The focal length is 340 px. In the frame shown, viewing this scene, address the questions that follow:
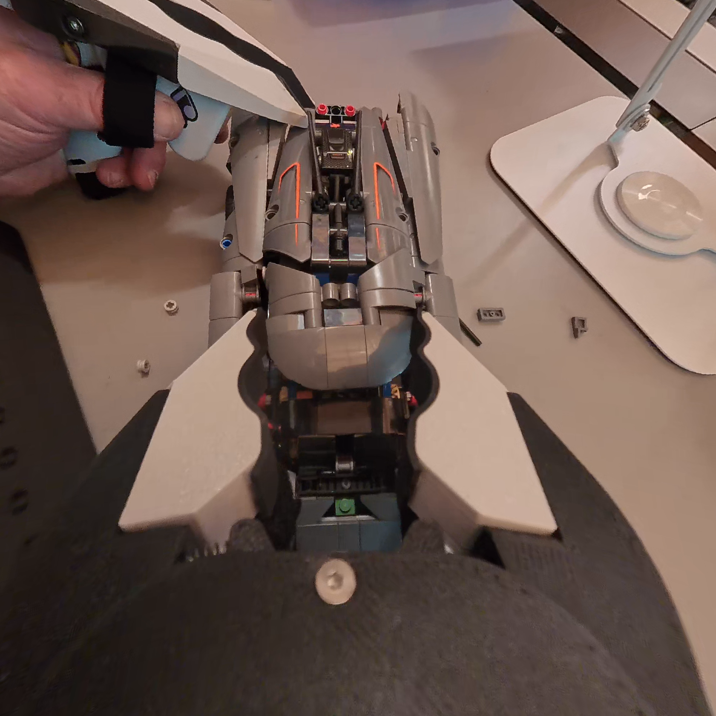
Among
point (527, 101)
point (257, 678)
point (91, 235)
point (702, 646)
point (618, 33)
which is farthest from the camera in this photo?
point (618, 33)

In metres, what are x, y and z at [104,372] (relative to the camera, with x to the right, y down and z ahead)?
(-0.147, 0.007, 0.190)

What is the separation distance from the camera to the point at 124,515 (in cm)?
6.0

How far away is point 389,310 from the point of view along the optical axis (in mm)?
147

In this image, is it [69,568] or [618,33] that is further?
[618,33]

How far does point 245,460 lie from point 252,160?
6.51 inches

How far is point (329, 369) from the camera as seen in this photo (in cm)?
13.7

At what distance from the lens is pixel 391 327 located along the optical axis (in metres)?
0.14

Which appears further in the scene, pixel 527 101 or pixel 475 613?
pixel 527 101

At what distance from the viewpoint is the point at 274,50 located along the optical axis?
0.955 ft

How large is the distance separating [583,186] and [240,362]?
0.31 meters

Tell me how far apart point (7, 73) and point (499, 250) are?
0.28 m

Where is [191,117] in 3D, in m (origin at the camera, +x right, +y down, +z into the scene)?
(-0.087, -0.126, 0.168)

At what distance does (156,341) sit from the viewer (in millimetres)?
199

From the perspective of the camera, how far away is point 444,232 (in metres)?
0.25

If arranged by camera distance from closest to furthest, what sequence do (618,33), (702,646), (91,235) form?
(702,646)
(91,235)
(618,33)

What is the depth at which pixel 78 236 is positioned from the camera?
214 mm

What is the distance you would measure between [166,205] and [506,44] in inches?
14.03

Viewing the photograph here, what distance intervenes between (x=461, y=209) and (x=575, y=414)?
16.0 cm

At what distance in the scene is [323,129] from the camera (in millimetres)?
178

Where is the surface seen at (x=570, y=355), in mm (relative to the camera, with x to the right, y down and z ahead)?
(136, -3, 229)

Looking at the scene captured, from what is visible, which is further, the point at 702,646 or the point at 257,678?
the point at 702,646

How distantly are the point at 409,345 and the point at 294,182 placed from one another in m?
0.10
